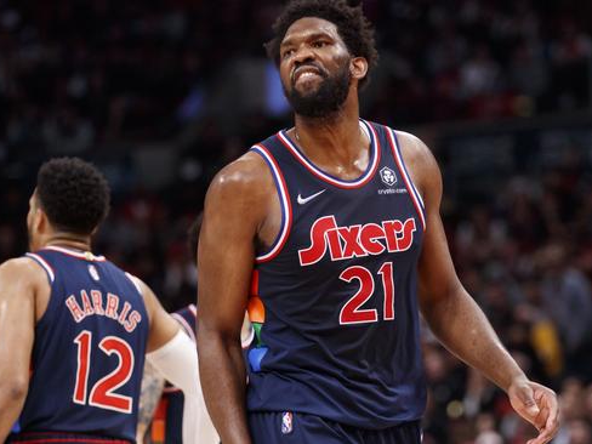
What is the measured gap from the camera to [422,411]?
743 centimetres

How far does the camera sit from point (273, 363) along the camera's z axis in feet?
23.4

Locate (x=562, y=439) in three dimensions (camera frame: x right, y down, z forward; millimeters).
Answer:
(2120, 1734, 19622)

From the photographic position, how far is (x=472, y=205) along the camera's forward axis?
97.7 ft

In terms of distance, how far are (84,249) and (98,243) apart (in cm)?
2221

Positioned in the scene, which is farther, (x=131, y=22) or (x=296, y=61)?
(x=131, y=22)

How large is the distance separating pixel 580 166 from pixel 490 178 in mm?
2992

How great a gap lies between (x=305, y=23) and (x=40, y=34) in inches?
1379

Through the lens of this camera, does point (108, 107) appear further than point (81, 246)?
Yes

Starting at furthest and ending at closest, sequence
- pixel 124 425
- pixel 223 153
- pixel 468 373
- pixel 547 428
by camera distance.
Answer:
pixel 223 153, pixel 468 373, pixel 124 425, pixel 547 428

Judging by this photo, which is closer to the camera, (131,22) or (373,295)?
(373,295)

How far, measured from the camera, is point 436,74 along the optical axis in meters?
35.1

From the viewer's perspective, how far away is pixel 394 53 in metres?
36.9

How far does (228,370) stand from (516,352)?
1430 cm

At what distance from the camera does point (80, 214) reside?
31.2 feet

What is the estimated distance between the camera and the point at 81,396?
352 inches

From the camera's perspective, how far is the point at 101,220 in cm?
977

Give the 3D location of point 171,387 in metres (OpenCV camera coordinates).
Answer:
(-0.55, 0.73, 10.90)

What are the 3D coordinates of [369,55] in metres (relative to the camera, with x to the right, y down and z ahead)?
(0.23, -0.52, 7.63)

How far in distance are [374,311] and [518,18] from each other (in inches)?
1114

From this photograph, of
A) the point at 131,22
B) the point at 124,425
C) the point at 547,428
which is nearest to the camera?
the point at 547,428

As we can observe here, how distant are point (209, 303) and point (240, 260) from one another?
17cm

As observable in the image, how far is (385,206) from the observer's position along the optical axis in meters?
7.28
